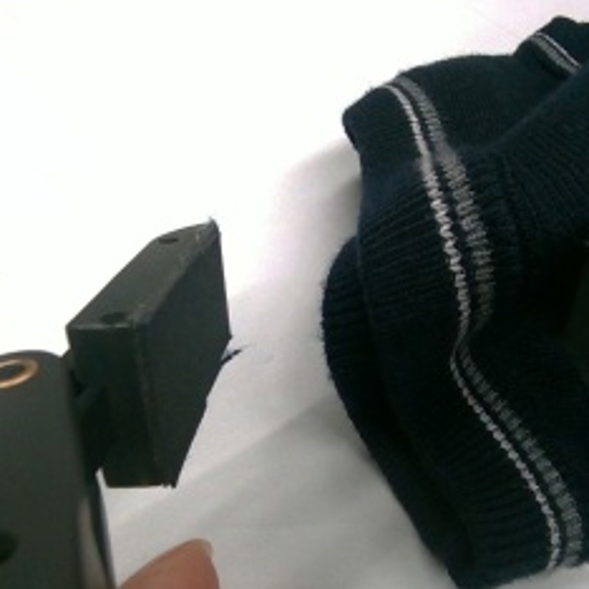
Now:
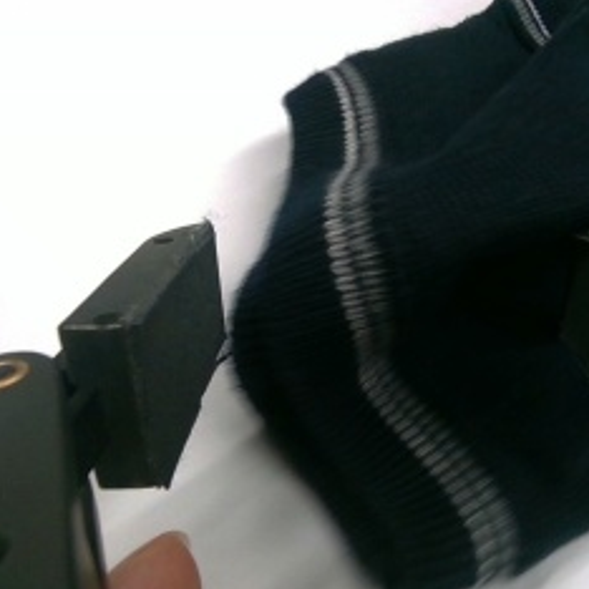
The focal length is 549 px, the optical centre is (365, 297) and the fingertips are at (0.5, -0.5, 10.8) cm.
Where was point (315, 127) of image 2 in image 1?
[382, 132]
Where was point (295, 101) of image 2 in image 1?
[357, 114]
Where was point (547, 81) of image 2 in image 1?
out of view
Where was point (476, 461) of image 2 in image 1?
[547, 452]
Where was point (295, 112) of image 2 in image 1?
[359, 123]
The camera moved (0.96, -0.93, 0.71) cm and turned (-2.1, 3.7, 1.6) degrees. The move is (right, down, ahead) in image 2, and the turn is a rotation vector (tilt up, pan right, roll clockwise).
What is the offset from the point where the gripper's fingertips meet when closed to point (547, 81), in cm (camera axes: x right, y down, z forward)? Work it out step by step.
In image 1: out of view, so can't triangulate
Depth by eye ≈ 11.5 cm
Right of the camera = (x − centre x) × depth / focal length = (547 − 365) × 11.5 / 549 = 3.8 cm
Down from the camera = (y − centre y) × depth / focal length = (81 − 297) × 11.5 / 549 = -4.5 cm
From the fingertips = (right, down, depth) − fingertips = (3.8, -4.5, 11.5) − (0.5, -0.5, 10.8) = (3.3, -4.0, 0.7) cm
Between the fingers? no
